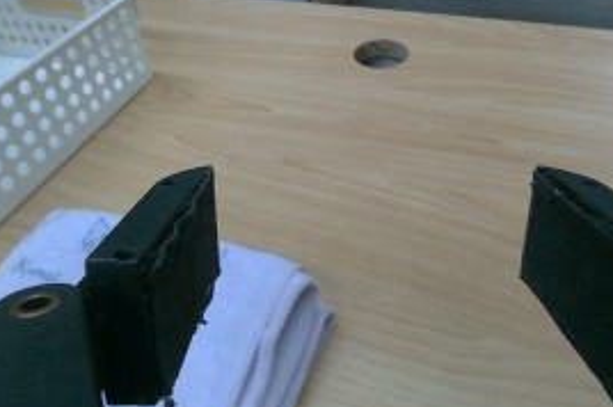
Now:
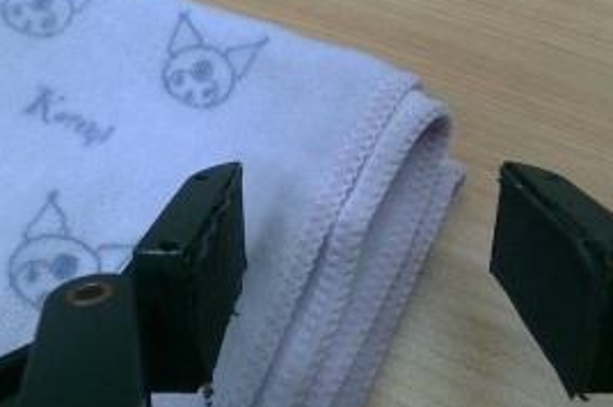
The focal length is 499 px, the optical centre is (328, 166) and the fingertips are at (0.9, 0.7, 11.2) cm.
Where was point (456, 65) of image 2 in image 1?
[334, 250]
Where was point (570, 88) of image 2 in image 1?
[396, 258]
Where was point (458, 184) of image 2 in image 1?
[329, 317]
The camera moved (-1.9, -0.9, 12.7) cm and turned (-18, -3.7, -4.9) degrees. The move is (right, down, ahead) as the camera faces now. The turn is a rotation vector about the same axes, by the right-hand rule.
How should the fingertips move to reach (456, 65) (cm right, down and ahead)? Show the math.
In image 1: (334, 250)
Lens distortion: small
Without the rotation = (334, 250) rotated by (18, 3.7, 4.9) degrees = (366, 94)
Shift in x = 366 − 456 = -90 px
Pixels from centre = 366 − 328 = 38 px
Depth = (focal length × move right − pixels from centre × move ahead) / shift = (499 × (-1.9) − 38 × 12.7) / (-90) = (-948.1 − 482.6) / (-90) = -1430.7 / (-90) = 15.9 cm
Right of the camera = (x − centre x) × depth / focal length = (456 − 328) × 15.9 / 499 = 4.1 cm
Down from the camera = (y − centre y) × depth / focal length = (65 − 166) × 15.9 / 499 = -3.2 cm
From the fingertips = (right, down, depth) − fingertips = (4.1, -3.2, 15.9) − (0.9, 0.7, 11.2) = (3.2, -3.9, 4.7) cm
Would closing now pinch that exact spot? no
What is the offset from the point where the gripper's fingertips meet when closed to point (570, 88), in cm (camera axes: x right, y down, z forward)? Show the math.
In image 1: (396, 258)
Lens distortion: small
Without the rotation = (396, 258) rotated by (18, 3.7, 4.9) degrees = (427, 107)
Shift in x = 427 − 570 = -143 px
Pixels from centre = 427 − 328 = 99 px
Depth = (focal length × move right − pixels from centre × move ahead) / shift = (499 × (-1.9) − 99 × 12.7) / (-143) = (-948.1 − 1257.3) / (-143) = -2205.4 / (-143) = 15.4 cm
Right of the camera = (x − centre x) × depth / focal length = (570 − 328) × 15.4 / 499 = 7.5 cm
Down from the camera = (y − centre y) × depth / focal length = (88 − 166) × 15.4 / 499 = -2.4 cm
From the fingertips = (right, down, depth) − fingertips = (7.5, -2.4, 15.4) − (0.9, 0.7, 11.2) = (6.6, -3.1, 4.2) cm
Would closing now pinch that exact spot? no
